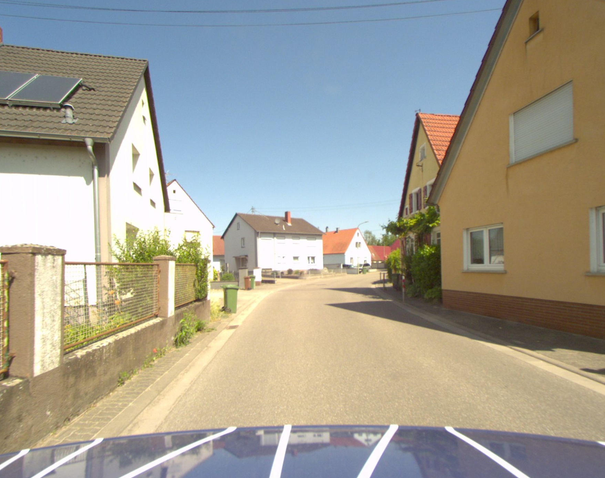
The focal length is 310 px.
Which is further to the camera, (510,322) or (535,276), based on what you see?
(510,322)

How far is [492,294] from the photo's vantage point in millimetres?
8465

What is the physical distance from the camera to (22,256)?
699 cm

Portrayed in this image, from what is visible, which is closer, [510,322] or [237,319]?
[510,322]

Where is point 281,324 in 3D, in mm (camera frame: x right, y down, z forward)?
(-641, 2521, 9010)

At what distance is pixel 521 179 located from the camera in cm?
780

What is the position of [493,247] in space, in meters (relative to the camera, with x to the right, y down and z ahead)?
(5.30, 0.26, 9.07)

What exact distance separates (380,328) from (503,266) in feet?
12.1

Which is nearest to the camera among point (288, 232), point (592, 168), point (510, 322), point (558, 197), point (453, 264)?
point (592, 168)

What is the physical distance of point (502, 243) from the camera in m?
8.78

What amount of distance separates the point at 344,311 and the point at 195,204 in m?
23.9

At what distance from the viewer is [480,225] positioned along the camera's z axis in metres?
9.01

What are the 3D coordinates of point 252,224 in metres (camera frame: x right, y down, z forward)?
(-7.05, -1.82, 42.84)

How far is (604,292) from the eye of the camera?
5972mm

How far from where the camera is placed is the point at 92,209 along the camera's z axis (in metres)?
7.34

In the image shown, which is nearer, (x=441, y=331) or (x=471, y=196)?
(x=471, y=196)

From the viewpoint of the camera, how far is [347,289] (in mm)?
21096

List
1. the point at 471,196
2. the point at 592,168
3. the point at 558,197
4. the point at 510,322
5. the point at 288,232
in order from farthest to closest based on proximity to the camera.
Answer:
the point at 288,232 → the point at 471,196 → the point at 510,322 → the point at 558,197 → the point at 592,168

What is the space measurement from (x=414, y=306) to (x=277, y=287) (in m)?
13.1

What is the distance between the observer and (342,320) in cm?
951

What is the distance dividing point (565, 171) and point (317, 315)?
7.16 meters

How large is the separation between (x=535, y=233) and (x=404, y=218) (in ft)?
35.8

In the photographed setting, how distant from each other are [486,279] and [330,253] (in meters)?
52.4
